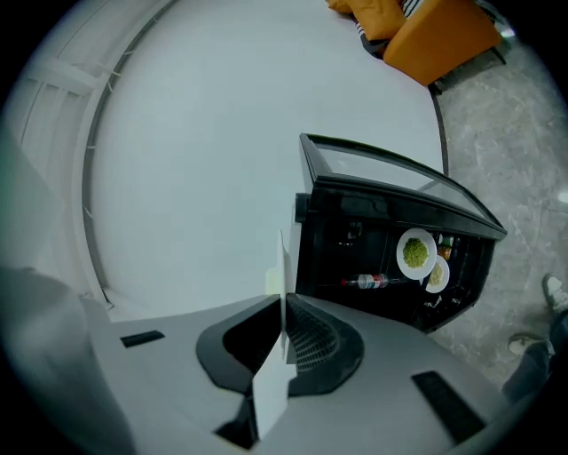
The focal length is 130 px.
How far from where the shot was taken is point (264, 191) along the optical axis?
491 mm

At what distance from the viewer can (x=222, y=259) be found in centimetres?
53.8

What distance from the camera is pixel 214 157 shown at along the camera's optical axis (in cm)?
46.0

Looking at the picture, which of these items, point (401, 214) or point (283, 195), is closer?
point (401, 214)

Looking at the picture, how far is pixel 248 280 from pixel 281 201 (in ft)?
1.215

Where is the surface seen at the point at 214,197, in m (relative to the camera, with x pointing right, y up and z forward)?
(-0.282, 0.120, 0.490)

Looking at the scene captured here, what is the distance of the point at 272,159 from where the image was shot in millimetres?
468

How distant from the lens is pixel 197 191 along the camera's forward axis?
0.483 m

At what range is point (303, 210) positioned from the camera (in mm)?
124

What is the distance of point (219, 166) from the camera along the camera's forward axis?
1.536 feet

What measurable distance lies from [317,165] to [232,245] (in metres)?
0.497

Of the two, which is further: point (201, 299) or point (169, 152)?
point (201, 299)

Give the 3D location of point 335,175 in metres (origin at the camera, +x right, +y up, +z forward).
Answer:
(0.042, 0.044, 0.104)

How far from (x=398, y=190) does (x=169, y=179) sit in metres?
0.740

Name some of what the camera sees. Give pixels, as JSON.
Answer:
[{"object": "plate", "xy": [283, 267]}]

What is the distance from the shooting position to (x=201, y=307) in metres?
0.584

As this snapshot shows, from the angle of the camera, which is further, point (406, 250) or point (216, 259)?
point (216, 259)

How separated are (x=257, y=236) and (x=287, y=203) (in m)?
0.175
